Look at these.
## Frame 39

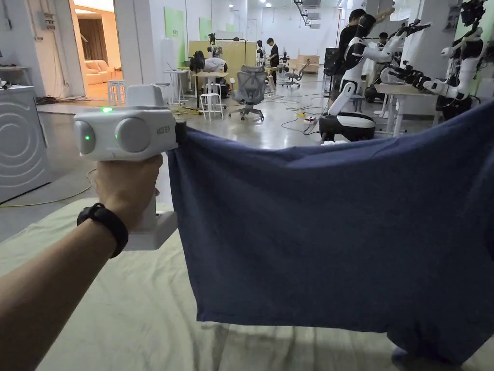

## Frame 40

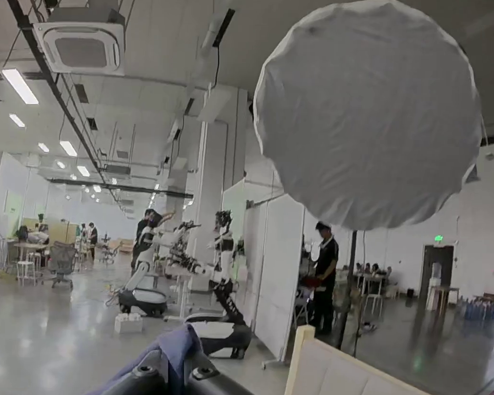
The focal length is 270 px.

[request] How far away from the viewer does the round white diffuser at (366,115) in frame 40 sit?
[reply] 0.82m
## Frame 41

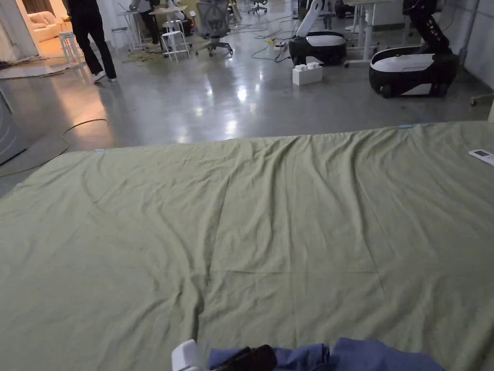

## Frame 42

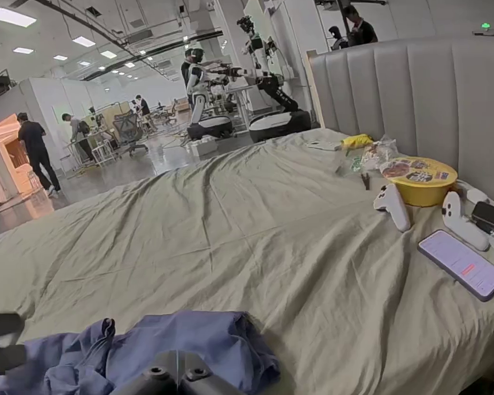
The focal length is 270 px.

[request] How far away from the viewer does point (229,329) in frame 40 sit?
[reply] 2.48m
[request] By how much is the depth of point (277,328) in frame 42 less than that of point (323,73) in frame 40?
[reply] 0.46m
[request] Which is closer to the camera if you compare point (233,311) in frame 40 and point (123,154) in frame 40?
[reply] point (233,311) in frame 40
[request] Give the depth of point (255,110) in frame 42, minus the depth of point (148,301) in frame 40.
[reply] 1.95m
